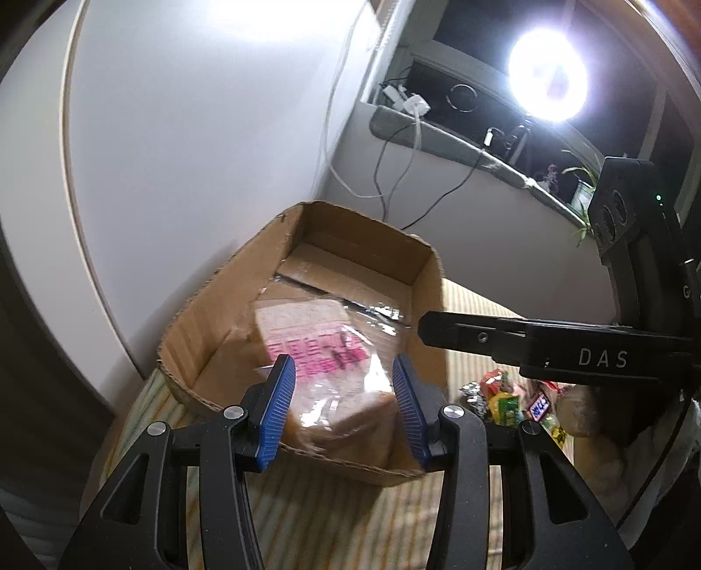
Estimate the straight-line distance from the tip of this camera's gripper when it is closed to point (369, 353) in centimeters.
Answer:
6.9

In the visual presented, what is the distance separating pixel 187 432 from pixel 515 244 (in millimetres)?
790

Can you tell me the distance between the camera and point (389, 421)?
7.53 inches

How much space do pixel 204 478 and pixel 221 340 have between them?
0.544 feet

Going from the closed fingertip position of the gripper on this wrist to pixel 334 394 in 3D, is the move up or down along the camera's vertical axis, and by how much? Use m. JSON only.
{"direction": "down", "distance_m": 0.029}

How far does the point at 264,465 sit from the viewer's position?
66mm

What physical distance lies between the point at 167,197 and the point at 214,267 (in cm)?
12.0

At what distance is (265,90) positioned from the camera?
7.41 inches

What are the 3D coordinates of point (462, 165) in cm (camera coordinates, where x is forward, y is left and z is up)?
(55.2, -28.1, 30.2)

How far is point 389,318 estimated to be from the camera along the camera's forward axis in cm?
28.2

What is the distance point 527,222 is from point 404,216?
34.6 cm

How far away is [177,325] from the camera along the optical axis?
0.452 ft

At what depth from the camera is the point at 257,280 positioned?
0.792ft

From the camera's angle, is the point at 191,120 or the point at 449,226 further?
the point at 449,226

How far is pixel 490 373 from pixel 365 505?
197 millimetres

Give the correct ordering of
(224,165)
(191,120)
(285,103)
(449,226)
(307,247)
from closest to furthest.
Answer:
1. (191,120)
2. (224,165)
3. (285,103)
4. (307,247)
5. (449,226)

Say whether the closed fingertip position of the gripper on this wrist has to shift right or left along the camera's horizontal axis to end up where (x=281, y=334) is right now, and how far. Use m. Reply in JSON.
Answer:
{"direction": "left", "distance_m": 0.042}

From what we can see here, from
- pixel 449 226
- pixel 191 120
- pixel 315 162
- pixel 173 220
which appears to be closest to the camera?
pixel 191 120

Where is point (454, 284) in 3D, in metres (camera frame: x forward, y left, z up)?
(0.386, -0.165, 0.010)

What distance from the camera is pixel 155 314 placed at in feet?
0.566

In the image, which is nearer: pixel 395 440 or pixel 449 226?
pixel 395 440

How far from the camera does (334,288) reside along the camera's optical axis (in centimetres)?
28.8

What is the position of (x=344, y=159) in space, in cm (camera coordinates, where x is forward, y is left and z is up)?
(60.9, 0.3, 32.5)

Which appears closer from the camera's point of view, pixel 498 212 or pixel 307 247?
pixel 307 247

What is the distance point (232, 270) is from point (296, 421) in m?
0.119

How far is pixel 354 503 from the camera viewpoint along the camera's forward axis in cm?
14.1

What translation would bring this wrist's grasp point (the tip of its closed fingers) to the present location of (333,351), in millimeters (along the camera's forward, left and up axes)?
(55, 8, -7)
